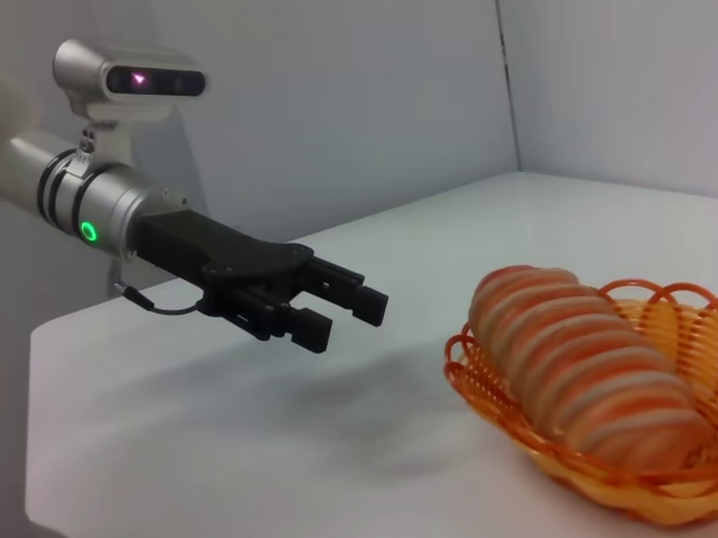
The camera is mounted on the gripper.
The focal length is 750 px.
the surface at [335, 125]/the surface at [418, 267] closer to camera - The surface at [418, 267].
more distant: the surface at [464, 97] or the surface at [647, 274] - The surface at [464, 97].
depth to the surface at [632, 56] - 75 centimeters.
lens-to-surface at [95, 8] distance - 98 centimeters.
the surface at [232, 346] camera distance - 61 centimeters.
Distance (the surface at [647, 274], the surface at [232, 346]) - 33 centimeters.
